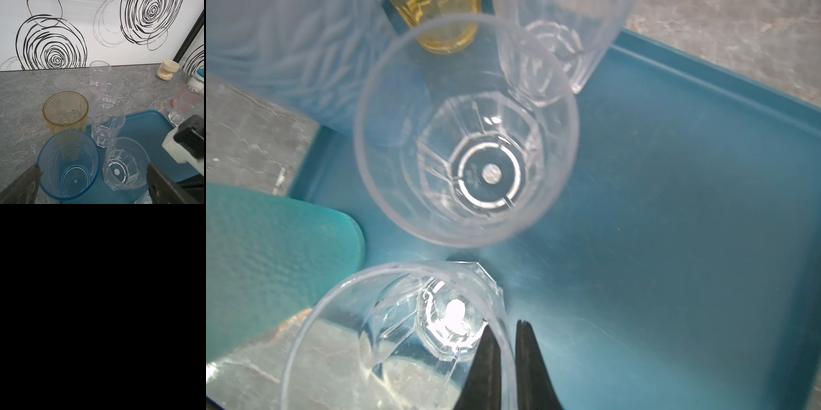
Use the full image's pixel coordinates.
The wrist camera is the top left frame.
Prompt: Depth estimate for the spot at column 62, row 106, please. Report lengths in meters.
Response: 0.243

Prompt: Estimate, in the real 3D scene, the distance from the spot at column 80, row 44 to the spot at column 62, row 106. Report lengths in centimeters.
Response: 40.9

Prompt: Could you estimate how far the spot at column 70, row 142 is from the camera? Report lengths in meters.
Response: 0.191

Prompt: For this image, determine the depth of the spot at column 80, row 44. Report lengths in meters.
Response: 0.549

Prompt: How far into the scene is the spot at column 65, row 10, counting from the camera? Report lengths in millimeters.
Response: 448

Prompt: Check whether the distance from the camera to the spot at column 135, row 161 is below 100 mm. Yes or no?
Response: No.

